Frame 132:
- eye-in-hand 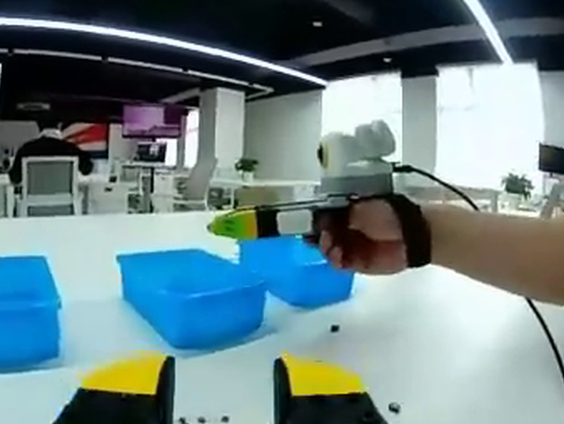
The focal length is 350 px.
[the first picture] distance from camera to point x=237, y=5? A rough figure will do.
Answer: roughly 3.1 metres
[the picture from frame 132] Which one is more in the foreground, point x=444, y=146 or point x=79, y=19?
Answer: point x=79, y=19
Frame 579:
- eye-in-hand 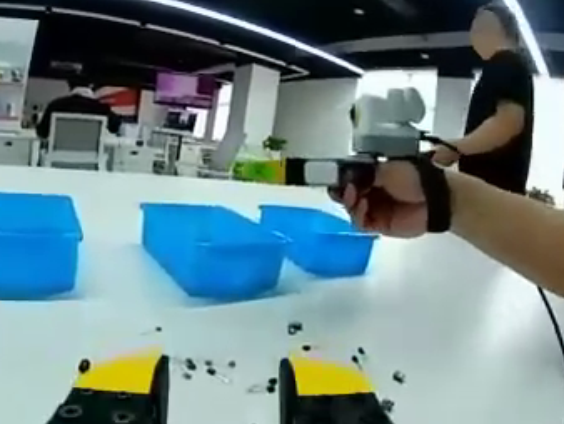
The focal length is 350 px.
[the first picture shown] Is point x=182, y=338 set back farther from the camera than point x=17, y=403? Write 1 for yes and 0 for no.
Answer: 1
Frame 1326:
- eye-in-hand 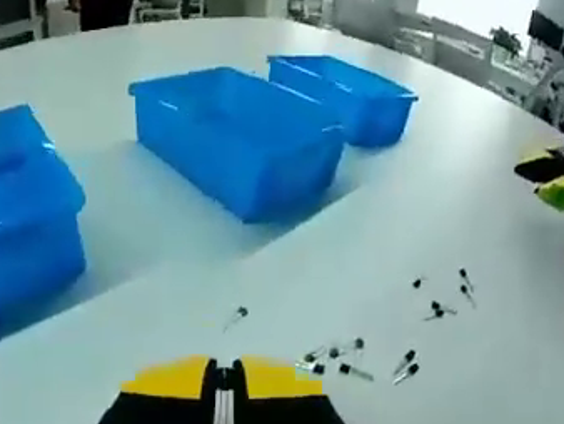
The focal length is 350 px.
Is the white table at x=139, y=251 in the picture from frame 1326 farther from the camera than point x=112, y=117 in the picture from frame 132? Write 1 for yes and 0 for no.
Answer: 0
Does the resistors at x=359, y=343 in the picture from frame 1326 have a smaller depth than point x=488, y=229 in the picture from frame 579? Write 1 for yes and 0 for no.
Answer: 1
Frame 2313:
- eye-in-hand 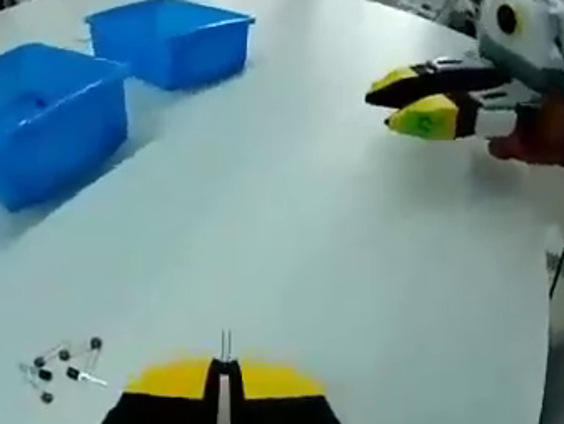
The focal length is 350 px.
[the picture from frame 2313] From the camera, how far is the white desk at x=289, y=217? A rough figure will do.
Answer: roughly 0.2 metres
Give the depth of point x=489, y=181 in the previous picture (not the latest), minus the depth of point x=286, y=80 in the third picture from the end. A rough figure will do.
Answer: -5.1 metres
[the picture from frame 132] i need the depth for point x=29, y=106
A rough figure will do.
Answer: roughly 3.9 metres
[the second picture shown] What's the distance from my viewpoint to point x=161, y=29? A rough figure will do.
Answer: roughly 4.4 metres
